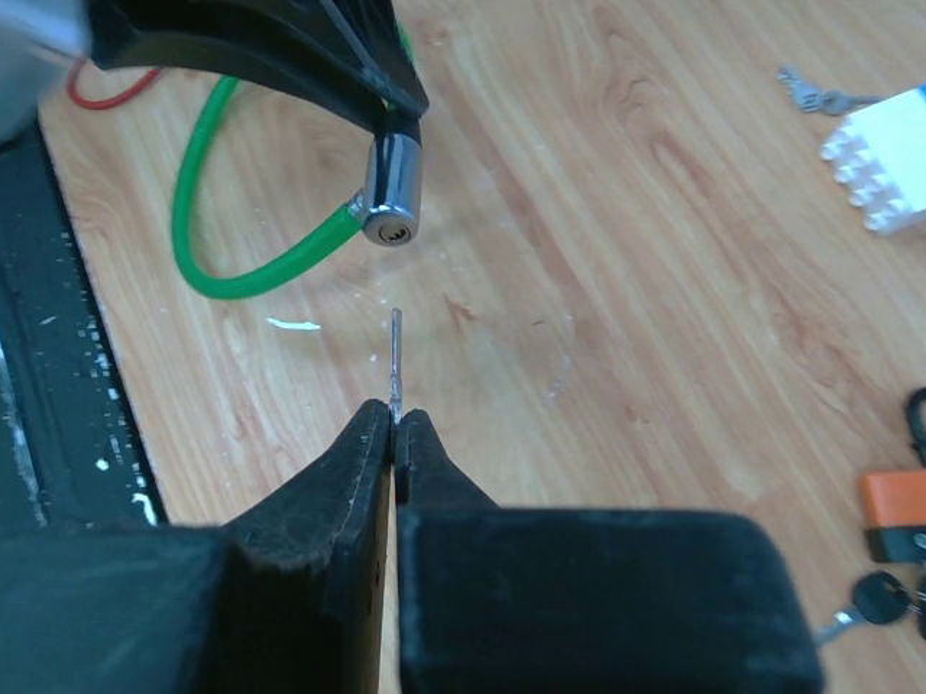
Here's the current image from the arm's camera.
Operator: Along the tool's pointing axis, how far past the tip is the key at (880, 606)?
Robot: 1.1cm or so.
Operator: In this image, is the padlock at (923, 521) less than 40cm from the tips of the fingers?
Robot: Yes.
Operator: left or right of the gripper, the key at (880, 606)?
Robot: For the key at (880, 606), it's right.
